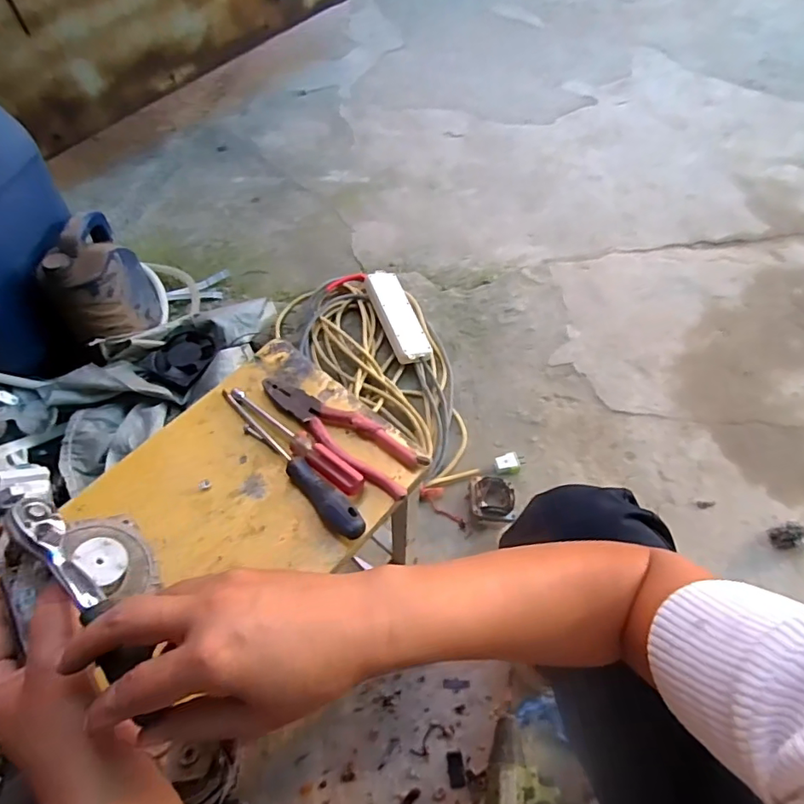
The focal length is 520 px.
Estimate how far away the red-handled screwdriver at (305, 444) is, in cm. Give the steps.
Edges: (233, 388), (362, 491)
True size across the view: about 16.5 cm
Size in pixels = sqrt((362 - 233)^2 + (491 - 388)^2) = 165 px
Distance = focal length * true size / size in pixels = 520 * 16.5 / 165 = 52.0 cm
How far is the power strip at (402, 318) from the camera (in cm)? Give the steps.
Edges: (375, 271), (418, 361)
True size across the view: about 21.9 cm
Size in pixels = sqrt((418 - 375)^2 + (361 - 271)^2) = 100 px
Distance = focal length * true size / size in pixels = 520 * 21.9 / 100 = 113.9 cm
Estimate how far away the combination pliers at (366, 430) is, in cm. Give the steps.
Edges: (262, 382), (407, 490)
True size across the view: about 18.4 cm
Size in pixels = sqrt((407 - 262)^2 + (490 - 382)^2) = 181 px
Distance = focal length * true size / size in pixels = 520 * 18.4 / 181 = 52.9 cm
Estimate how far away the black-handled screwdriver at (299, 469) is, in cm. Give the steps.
Edges: (234, 390), (356, 540)
True size across the view: about 18.9 cm
Size in pixels = sqrt((356 - 234)^2 + (540 - 390)^2) = 193 px
Distance = focal length * true size / size in pixels = 520 * 18.9 / 193 = 50.9 cm
